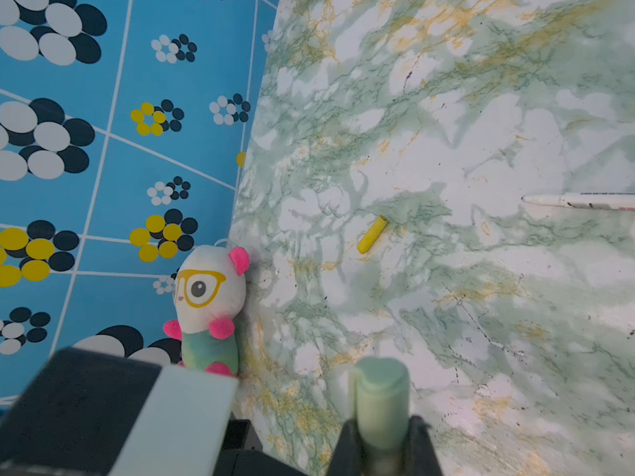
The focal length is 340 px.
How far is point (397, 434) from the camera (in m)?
0.088
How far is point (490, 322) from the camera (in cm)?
26.7
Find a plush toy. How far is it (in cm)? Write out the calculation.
Pixel: (209, 291)
Edge pixels: (174, 304), (239, 311)
Apparent size = √((239 − 174)² + (311 − 304)²) = 65 px
True size ≈ 8.3 cm
Depth = focal length × true size ÷ apparent size = 340 × 8.3 ÷ 65 = 43.4 cm
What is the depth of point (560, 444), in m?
0.227
